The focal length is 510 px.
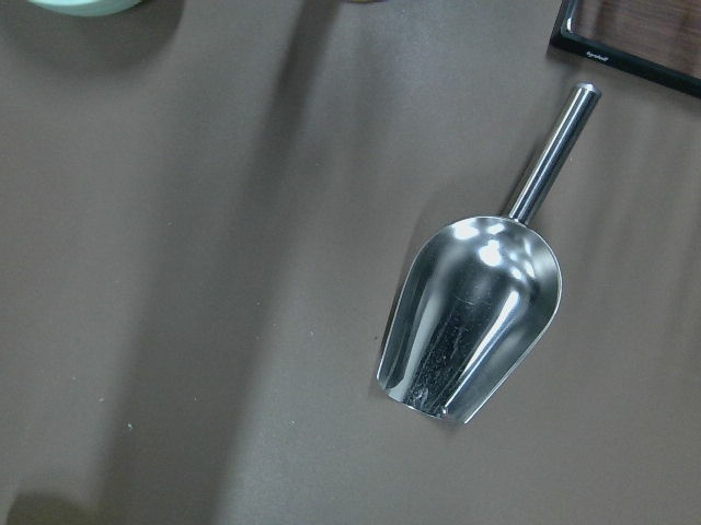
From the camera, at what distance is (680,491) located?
370 mm

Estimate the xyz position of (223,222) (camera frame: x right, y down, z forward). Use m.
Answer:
(-0.089, -0.027, 0.355)

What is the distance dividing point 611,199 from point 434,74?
0.157 m

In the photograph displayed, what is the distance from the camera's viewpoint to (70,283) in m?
0.351

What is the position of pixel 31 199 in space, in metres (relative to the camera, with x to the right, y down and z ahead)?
(-0.221, -0.042, 0.349)

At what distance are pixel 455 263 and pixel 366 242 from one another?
0.066 meters

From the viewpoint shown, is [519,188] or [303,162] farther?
[303,162]

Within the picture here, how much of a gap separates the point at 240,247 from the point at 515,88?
0.744 feet

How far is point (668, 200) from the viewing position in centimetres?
36.8

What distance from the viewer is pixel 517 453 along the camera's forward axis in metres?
0.365

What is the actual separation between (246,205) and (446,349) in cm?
17.0

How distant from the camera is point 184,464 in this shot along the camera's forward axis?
0.355 m

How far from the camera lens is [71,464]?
1.152ft

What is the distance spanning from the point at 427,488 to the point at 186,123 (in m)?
0.310

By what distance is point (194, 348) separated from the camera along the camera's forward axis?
355 mm

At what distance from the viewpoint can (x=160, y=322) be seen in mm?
353

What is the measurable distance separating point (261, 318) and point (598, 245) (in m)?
0.248

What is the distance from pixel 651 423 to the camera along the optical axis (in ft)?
1.209

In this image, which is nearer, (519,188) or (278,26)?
(519,188)

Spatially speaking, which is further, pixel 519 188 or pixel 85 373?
pixel 85 373

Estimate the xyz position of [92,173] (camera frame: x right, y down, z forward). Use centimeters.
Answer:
(-18.0, -6.1, 35.1)
